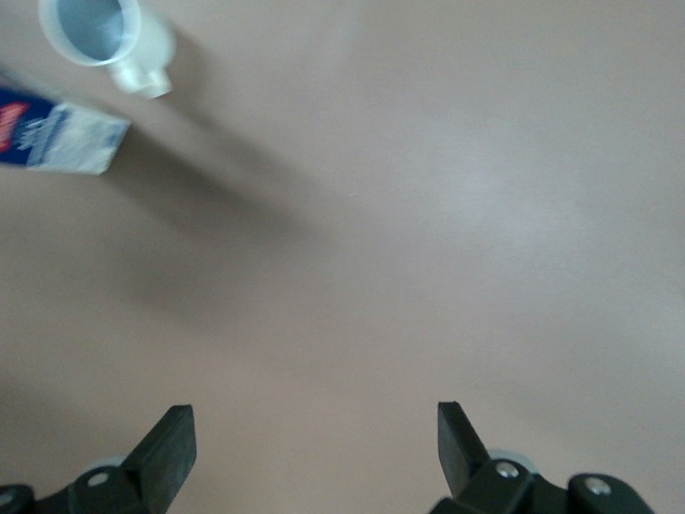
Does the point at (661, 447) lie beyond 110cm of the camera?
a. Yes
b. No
b
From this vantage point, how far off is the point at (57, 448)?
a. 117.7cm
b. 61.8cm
b
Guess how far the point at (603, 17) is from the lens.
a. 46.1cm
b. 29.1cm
a
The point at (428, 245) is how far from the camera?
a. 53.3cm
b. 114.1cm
a
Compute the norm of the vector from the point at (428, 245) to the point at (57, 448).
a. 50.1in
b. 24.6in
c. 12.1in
b
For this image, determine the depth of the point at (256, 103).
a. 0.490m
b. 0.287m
a
